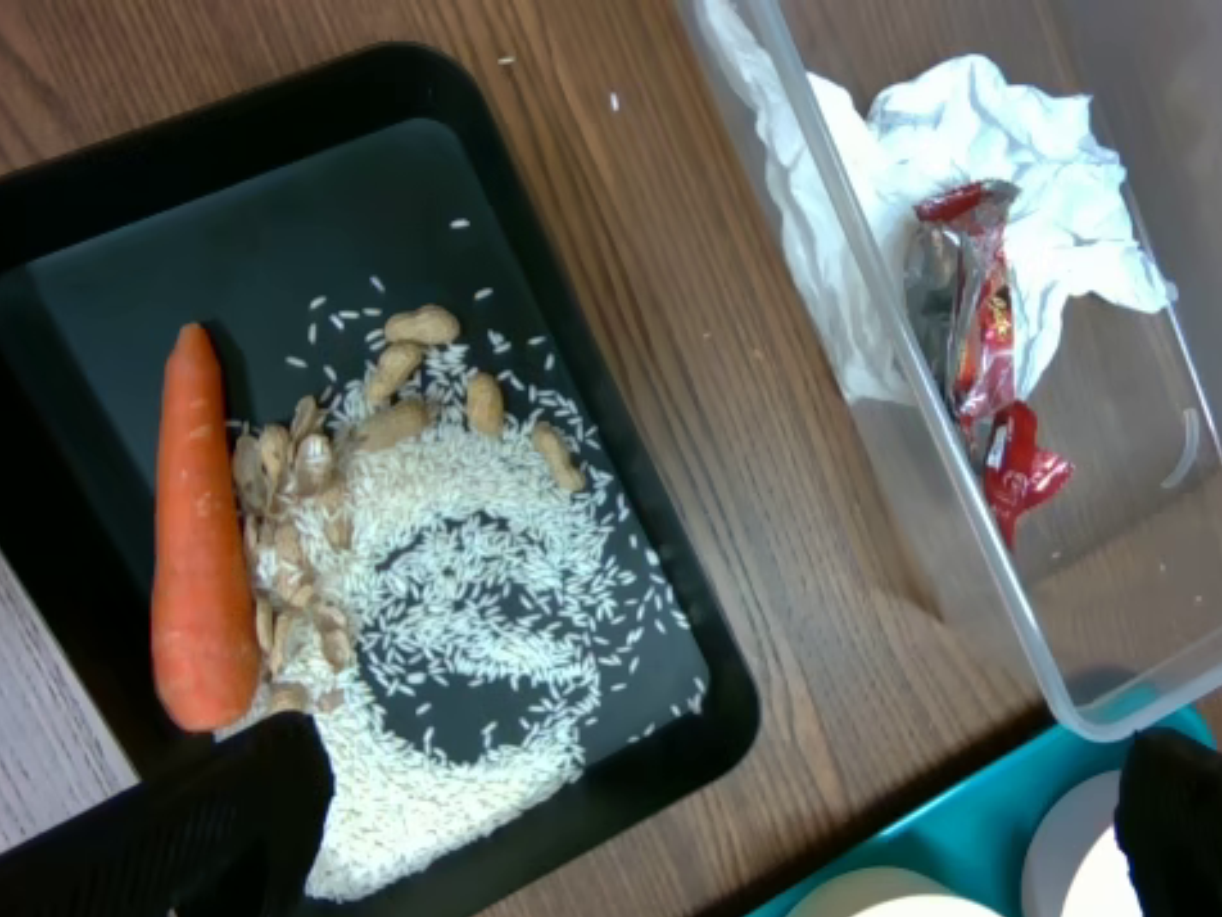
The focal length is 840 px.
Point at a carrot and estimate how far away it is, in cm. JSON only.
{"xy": [206, 656], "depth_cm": 26.9}
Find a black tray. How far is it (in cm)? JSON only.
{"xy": [37, 432], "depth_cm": 27.7}
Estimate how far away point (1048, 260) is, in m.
0.339
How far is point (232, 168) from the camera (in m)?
0.281
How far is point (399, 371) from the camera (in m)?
0.298
